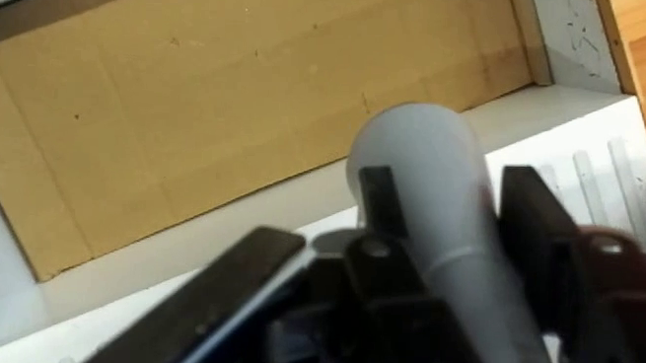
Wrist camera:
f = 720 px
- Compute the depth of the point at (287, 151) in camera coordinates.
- 430 millimeters
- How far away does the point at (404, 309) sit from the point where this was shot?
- 101 millimeters
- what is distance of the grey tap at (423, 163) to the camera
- 161 millimeters
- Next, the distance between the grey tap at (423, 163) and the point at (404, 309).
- 65 millimeters
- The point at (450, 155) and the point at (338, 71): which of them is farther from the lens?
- The point at (338, 71)
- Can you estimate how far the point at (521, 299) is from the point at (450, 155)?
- 37 millimeters
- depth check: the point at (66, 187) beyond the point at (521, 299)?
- Yes
